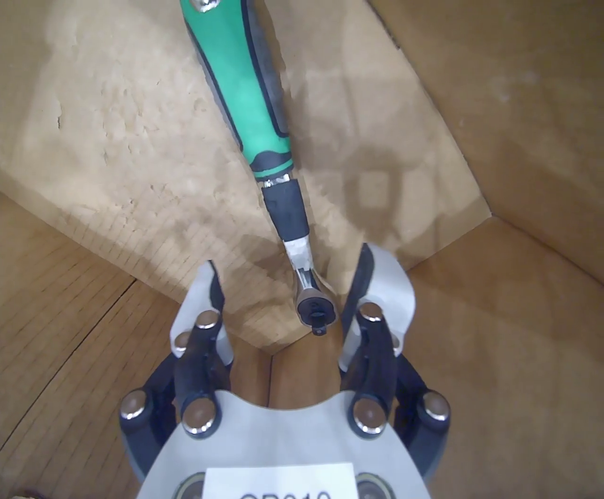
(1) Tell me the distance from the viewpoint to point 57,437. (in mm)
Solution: 99
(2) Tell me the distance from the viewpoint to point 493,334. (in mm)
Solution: 112
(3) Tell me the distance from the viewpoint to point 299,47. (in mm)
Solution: 102
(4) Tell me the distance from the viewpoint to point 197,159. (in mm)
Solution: 130
